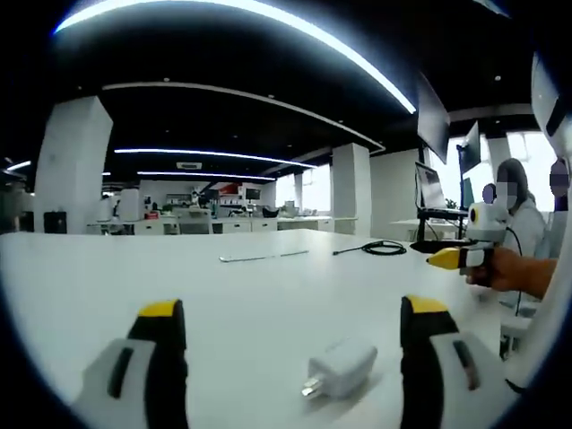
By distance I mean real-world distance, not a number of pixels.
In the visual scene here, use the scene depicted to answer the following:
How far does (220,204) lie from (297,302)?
623.1 cm

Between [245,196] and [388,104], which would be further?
[245,196]

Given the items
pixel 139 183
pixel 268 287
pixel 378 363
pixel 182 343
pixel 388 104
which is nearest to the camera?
pixel 182 343

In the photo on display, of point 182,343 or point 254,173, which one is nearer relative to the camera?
point 182,343

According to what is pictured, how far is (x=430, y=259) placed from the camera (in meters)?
0.17

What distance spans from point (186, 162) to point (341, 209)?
4856 millimetres

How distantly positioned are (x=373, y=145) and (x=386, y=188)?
1.22m

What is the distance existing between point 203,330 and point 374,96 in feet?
11.43

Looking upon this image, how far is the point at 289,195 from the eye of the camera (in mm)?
6178

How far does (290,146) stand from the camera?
16.043 feet

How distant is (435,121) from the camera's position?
2.205 feet

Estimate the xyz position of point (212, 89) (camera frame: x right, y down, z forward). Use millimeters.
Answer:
(-1075, -1817, 2164)

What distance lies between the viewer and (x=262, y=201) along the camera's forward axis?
6.38 metres

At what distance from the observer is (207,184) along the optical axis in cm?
614.7

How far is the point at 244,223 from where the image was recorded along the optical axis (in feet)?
8.24

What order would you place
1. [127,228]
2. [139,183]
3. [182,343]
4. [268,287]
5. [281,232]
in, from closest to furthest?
[182,343]
[268,287]
[281,232]
[127,228]
[139,183]

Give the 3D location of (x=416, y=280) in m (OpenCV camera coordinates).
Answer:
(0.261, 0.133, 0.296)

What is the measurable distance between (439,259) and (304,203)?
5.97 m

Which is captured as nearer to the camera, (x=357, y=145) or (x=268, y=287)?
(x=268, y=287)

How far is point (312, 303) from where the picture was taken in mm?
260

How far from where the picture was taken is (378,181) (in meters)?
4.88

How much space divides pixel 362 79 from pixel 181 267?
303.7 cm

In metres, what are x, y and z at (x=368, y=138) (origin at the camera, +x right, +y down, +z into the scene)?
(2.023, -1.857, 4.049)
